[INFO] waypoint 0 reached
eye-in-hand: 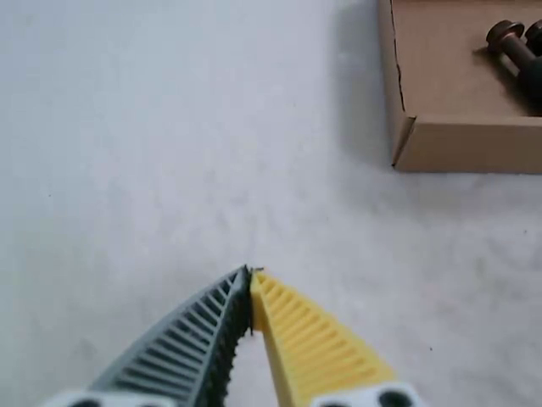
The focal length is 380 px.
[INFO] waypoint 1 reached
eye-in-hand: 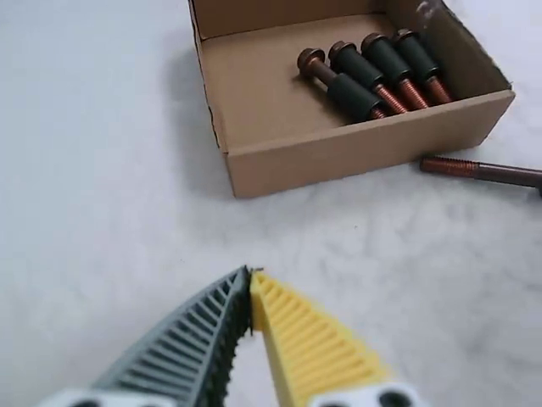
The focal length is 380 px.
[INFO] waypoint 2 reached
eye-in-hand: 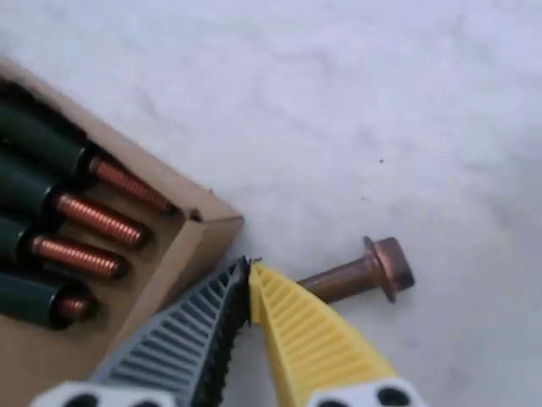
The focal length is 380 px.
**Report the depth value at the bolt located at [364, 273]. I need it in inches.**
Roughly 4.9 inches

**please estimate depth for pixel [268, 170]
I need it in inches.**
Roughly 5.1 inches

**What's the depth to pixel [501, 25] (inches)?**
Roughly 4.7 inches

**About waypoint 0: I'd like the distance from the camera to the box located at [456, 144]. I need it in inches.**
Roughly 7.0 inches

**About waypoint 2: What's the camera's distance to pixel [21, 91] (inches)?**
Roughly 5.0 inches

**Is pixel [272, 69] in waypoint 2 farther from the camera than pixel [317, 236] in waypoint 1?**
No

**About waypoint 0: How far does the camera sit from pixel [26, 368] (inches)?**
Roughly 6.8 inches

